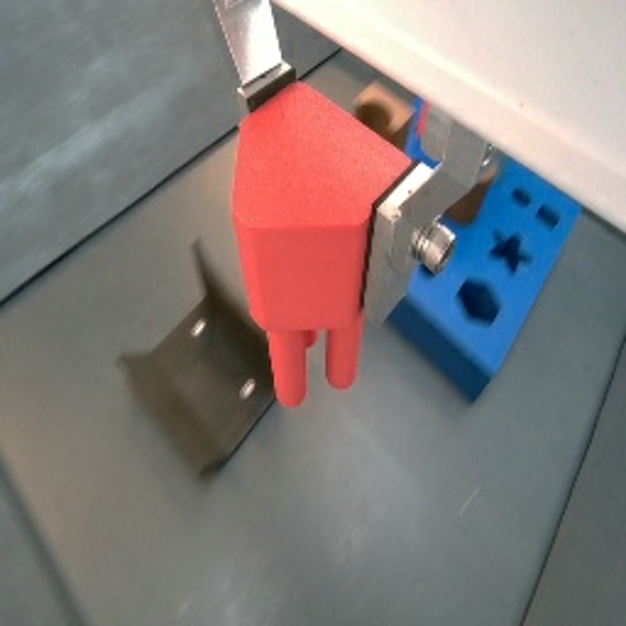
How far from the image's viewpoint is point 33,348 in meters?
0.40

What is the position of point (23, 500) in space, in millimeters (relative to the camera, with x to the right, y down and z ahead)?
(-251, 125, 336)

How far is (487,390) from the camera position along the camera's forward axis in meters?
0.40

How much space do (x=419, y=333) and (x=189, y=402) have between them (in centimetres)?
23.8

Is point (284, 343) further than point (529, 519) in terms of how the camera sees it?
No

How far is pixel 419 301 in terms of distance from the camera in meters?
0.38

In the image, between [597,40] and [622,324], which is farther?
[622,324]

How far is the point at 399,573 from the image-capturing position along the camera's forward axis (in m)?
0.32

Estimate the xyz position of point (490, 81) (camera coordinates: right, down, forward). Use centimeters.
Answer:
(3.2, -3.0, 6.6)

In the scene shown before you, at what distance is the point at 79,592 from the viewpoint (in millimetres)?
308

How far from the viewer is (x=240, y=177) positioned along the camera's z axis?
118 millimetres

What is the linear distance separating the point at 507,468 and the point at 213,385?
292 mm

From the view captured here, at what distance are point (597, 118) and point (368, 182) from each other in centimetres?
6.4

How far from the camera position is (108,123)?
1.524ft

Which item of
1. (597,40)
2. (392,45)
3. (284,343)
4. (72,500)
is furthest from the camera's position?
(72,500)

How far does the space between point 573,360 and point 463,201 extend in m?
0.18

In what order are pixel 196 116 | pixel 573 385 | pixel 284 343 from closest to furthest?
1. pixel 284 343
2. pixel 573 385
3. pixel 196 116

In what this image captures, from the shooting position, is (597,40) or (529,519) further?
(529,519)

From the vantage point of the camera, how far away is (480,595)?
1.045 feet

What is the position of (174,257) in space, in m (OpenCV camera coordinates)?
(-0.156, -0.049, 0.453)

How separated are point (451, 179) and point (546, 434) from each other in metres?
0.37

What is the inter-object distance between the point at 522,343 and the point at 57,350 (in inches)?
19.78

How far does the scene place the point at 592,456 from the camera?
36.0 cm
